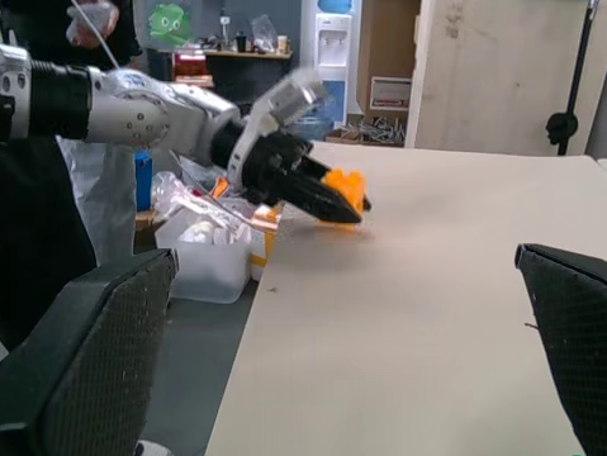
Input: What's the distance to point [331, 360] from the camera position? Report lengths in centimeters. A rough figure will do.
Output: 28 centimeters
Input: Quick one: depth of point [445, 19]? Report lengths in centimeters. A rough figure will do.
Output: 109 centimeters
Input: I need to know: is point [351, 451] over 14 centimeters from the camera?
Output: yes
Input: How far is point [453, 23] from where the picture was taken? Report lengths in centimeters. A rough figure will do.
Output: 109 centimeters
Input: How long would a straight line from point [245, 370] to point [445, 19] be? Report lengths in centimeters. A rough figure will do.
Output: 104 centimeters
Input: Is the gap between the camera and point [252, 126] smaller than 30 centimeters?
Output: no
